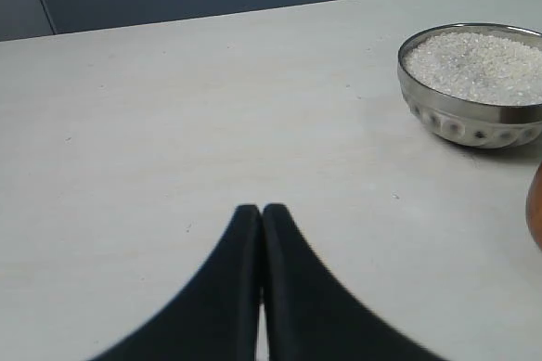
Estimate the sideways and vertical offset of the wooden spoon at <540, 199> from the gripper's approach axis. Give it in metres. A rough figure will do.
right 0.17 / down 0.07
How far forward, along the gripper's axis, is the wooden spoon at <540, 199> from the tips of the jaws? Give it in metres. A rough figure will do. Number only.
0.14
